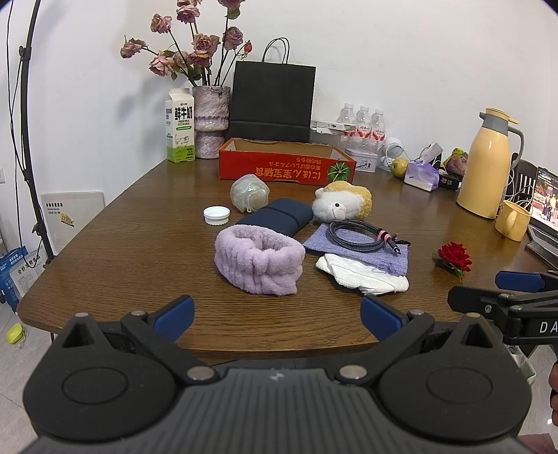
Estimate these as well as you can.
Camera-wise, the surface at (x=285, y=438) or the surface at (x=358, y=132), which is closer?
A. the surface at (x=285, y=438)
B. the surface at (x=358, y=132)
A
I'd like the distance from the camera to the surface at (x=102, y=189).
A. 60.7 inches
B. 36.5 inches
B
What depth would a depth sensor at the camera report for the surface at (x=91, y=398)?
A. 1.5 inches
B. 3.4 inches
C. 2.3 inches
A
